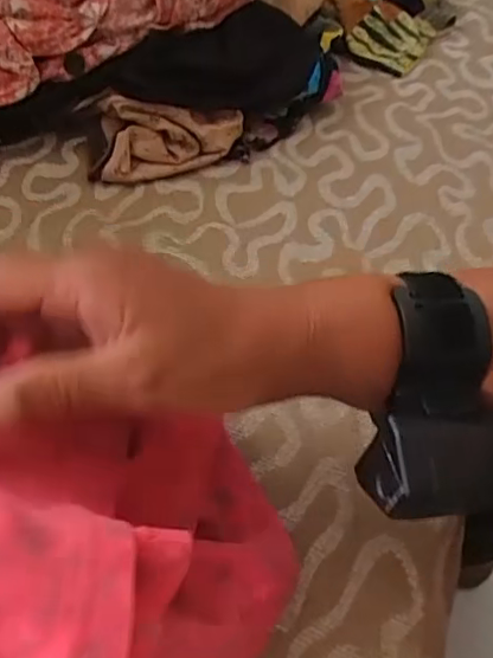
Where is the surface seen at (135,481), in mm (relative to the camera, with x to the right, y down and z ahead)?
(-44, 60, 266)

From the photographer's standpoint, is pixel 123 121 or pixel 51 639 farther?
pixel 123 121

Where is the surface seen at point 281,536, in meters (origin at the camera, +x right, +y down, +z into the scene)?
(0.016, 0.097, 0.319)

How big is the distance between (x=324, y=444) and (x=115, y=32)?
331 mm

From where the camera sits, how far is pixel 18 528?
0.629ft

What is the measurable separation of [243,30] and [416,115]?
0.162 meters

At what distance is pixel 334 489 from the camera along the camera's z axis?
350 mm

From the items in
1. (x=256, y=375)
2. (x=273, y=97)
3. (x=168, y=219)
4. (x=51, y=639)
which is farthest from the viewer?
(x=273, y=97)

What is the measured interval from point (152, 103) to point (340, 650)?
364 mm

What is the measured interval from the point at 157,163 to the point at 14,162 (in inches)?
4.25

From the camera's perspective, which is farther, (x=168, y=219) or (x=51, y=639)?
(x=168, y=219)

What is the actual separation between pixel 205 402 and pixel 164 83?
0.306 metres

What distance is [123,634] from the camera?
0.606 feet

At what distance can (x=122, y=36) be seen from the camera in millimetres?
476

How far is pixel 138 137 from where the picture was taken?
0.477 m

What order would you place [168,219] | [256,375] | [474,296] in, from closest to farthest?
1. [256,375]
2. [474,296]
3. [168,219]

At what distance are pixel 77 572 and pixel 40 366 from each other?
7.3cm

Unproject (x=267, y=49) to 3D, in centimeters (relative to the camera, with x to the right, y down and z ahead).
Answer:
(1.6, -21.9, 50.8)

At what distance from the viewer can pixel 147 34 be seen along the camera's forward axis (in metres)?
0.476

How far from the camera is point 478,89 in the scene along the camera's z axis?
1.958 feet

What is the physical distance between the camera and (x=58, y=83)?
47.2 centimetres

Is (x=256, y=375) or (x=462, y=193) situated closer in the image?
(x=256, y=375)

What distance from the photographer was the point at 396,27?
627 mm
